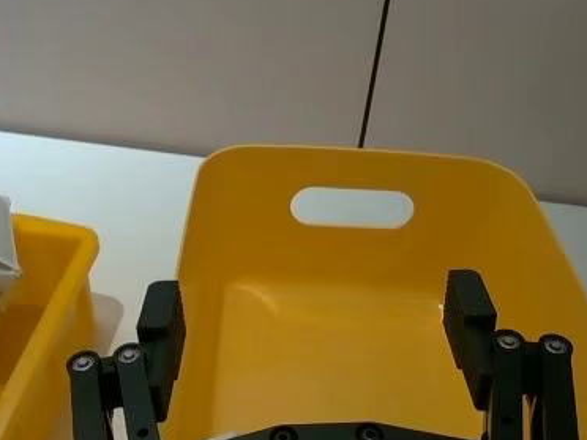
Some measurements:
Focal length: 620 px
Q: Guess how far point column 125, row 35 is from the lens. (Unit: cm) Just the number.
A: 49.0
Q: Which is the more faraway one, point column 147, row 48 or point column 19, row 238?
A: point column 147, row 48
Q: the depth at point column 270, row 185? (Unit: cm) Just the number.
A: 39.4
Q: Distance, point column 147, row 48 to point column 19, row 238? (Unit: cm) Just the number.
A: 19.9
Q: Depth of point column 194, row 18 from the viewer? (Unit: cm) Just the number.
A: 47.5
Q: Give me the range from the camera to point column 576, row 212. (Unit: cm) Just the number.
A: 55.4
Q: How far apart are point column 455, row 35 and point column 125, row 35 in real space, point to point? (Unit: cm) Just the number.
A: 25.7
Q: What is the true 3D distance from point column 194, row 18 to point column 270, row 185? (Unit: cm) Just the number.
A: 16.9
